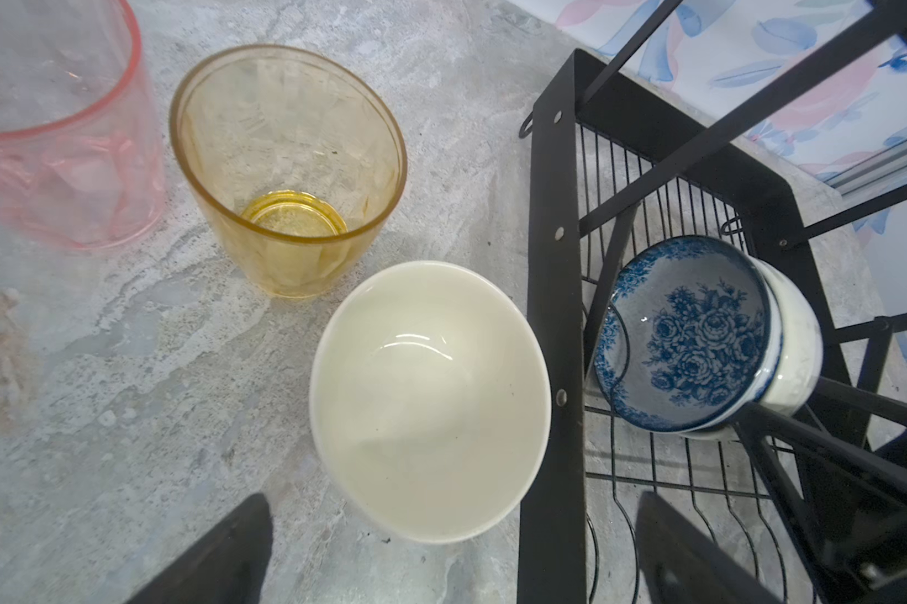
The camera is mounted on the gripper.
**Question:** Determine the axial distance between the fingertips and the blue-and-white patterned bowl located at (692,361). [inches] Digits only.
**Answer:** 6.0

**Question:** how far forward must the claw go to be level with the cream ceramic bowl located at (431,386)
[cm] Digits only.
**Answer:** 11.9

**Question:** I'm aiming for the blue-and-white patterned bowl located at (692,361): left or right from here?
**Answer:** right

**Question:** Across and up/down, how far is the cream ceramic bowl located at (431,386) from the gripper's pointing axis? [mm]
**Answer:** left by 12, down by 58

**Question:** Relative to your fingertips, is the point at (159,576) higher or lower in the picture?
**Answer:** lower

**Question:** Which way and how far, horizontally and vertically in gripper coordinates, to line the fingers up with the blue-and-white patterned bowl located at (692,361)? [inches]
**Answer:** right by 6.7, down by 2.6

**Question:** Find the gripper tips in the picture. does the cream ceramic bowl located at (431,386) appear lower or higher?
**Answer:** higher

